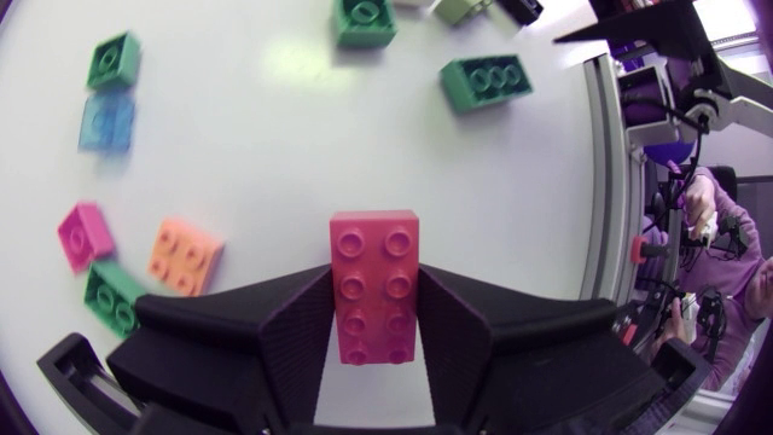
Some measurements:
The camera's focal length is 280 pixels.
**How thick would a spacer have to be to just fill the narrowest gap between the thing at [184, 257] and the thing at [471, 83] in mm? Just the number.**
146

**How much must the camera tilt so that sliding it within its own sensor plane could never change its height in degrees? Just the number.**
19

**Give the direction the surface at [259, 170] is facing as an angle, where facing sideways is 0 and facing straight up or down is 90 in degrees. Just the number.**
90

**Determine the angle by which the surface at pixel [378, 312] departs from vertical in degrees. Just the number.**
74

